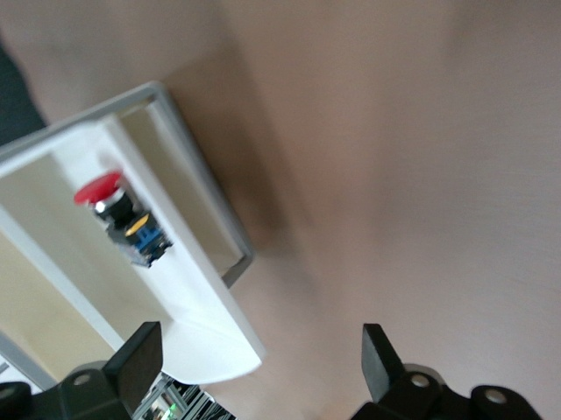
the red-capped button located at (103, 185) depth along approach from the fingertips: 14 centimeters
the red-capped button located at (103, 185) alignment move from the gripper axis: 15 centimeters to the left, then 7 centimeters up
